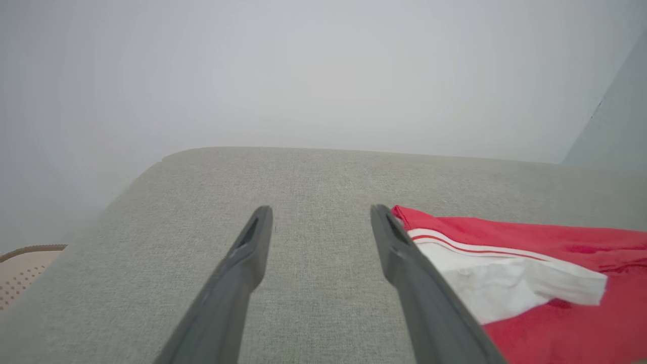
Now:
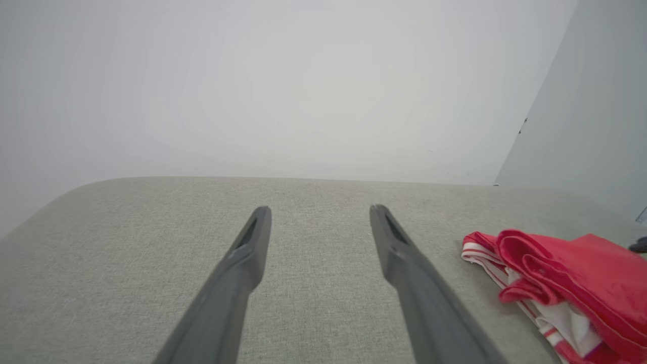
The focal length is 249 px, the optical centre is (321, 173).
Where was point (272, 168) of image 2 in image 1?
[332, 142]
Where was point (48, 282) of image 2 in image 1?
[176, 226]
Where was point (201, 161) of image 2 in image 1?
[269, 134]
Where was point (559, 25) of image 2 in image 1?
out of view
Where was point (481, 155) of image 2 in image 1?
[550, 134]
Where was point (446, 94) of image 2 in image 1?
[518, 67]
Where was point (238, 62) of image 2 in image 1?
[309, 37]
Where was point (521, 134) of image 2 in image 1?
[597, 111]
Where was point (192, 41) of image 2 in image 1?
[268, 18]
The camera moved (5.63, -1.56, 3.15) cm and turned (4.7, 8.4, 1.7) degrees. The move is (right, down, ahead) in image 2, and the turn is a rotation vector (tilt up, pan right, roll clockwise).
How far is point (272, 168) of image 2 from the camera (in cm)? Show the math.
Match in image 1: (332, 142)
Lens distortion: small
Corrected for the turn = (332, 142) rotated by (-4.7, -8.4, -1.7) degrees = (295, 163)
Parallax in x = 295 − 272 = 23 px
Pixels from centre = 295 − 321 = -26 px
Depth = (focal length × move right − pixels from centre × move ahead) / parallax = (249 × 5.63 − (-26) × 3.15) / 23 = (1401.87 − (-81.9)) / 23 = 1483.77 / 23 = 64.5 cm
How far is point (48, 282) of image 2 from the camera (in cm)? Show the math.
Match in image 1: (176, 226)
Lens distortion: too large to triangulate
Estimated depth ≈ 22.8 cm
